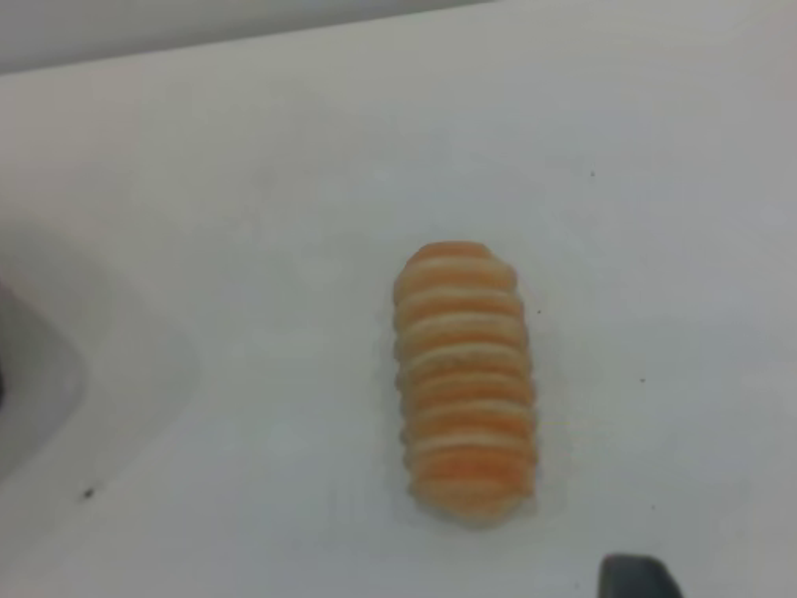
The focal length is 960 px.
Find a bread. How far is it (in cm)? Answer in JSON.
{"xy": [465, 380], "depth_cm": 42.8}
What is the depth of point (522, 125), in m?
0.564
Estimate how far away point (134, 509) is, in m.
0.462
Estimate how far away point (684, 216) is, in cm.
51.1
